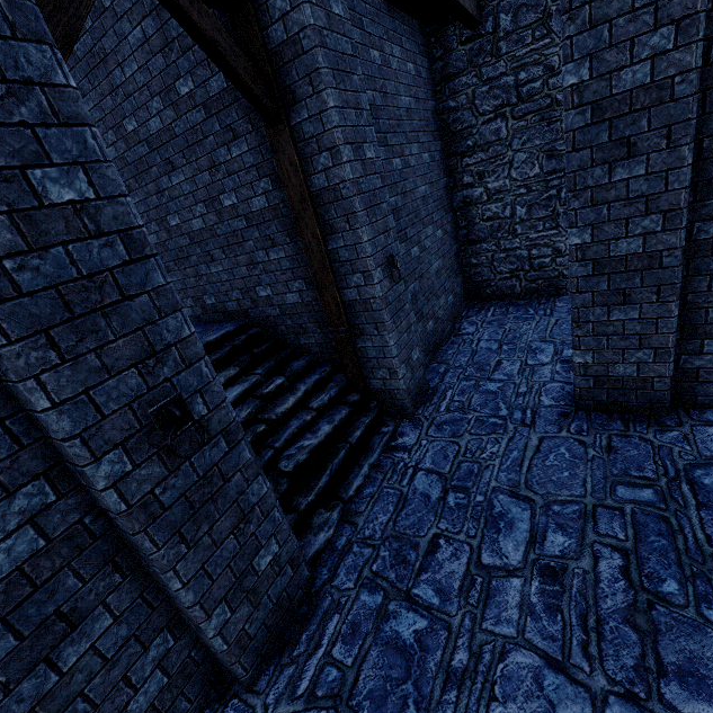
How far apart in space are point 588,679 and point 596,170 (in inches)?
170

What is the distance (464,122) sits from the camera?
7769 millimetres

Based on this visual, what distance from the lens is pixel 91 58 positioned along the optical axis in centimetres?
555

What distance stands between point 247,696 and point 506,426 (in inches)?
159

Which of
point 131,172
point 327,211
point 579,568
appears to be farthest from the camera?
point 131,172

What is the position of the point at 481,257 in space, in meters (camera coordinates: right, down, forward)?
(3.11, -2.46, 8.93)

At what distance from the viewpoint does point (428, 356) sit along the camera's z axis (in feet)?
23.5

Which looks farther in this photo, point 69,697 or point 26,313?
point 69,697

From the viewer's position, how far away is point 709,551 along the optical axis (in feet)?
9.78

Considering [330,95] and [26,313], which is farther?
[330,95]

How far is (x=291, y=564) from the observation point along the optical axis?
3379 mm

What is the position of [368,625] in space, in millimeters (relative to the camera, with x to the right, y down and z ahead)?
(111, 2377, 3187)

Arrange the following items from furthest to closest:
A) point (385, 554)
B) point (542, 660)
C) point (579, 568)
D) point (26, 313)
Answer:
point (385, 554) > point (579, 568) > point (542, 660) > point (26, 313)

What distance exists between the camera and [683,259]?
3646 mm

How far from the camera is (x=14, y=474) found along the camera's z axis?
199 cm

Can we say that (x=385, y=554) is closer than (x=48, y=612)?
No

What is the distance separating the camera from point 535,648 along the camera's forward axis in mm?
2725

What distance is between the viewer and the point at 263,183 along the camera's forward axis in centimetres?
516

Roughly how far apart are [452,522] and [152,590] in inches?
111

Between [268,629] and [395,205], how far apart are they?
19.2 feet

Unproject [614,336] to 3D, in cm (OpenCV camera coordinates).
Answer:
(304, -24, 423)

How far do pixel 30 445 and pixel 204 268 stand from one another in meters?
5.14

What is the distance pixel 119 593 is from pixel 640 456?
500cm
